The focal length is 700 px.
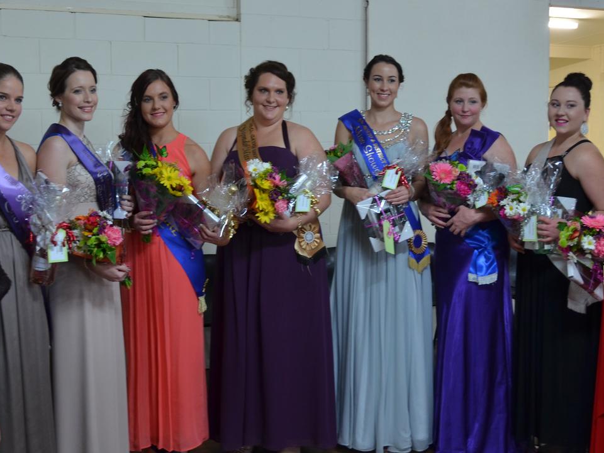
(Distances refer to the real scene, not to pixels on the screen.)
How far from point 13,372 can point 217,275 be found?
36.3 inches

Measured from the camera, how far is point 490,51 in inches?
207

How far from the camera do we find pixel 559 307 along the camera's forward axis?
9.07 ft

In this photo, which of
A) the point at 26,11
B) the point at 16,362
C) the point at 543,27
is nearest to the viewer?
the point at 16,362

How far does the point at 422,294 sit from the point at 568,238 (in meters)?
0.66

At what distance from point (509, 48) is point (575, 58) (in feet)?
15.5

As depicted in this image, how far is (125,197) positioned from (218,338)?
2.34 ft

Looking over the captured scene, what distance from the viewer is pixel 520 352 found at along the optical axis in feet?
9.39

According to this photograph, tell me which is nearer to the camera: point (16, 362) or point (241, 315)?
point (16, 362)

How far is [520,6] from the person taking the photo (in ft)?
17.5

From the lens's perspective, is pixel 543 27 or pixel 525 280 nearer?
pixel 525 280

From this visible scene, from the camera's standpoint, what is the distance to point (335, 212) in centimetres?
493

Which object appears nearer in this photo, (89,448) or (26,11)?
(89,448)

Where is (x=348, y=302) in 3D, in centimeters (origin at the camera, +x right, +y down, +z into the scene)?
(20, 33, 304)

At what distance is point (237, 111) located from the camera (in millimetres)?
4601

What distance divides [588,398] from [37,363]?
80.8 inches

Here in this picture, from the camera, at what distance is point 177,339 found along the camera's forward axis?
275 centimetres

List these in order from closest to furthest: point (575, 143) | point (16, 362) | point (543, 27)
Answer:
1. point (16, 362)
2. point (575, 143)
3. point (543, 27)

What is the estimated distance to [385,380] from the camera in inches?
116

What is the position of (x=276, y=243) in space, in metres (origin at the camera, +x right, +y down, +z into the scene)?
(-0.10, 0.07, 2.81)

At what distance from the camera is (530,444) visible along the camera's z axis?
9.51 ft

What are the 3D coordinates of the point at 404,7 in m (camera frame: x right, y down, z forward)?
(0.72, -1.53, 4.96)

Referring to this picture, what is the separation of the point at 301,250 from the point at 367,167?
0.45m
